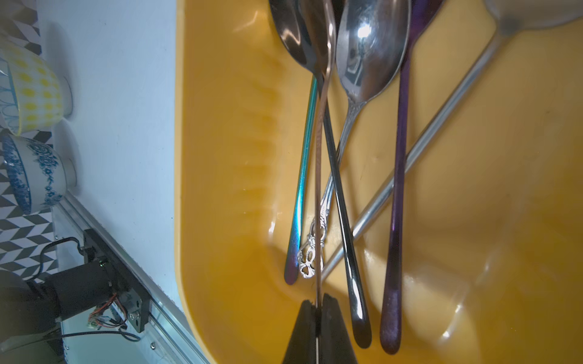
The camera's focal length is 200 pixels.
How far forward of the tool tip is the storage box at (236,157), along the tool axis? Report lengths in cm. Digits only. 5.2
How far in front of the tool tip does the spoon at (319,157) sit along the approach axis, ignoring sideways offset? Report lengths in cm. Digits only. 5.9
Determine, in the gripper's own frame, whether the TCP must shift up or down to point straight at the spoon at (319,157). up
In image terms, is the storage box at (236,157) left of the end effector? yes
